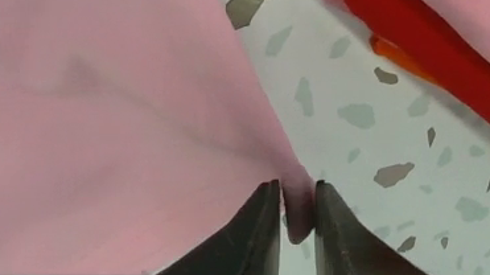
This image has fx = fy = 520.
The Euclidean distance from the gripper fingertips to the pink cloth seen at (x=70, y=117) is 3.8 in.
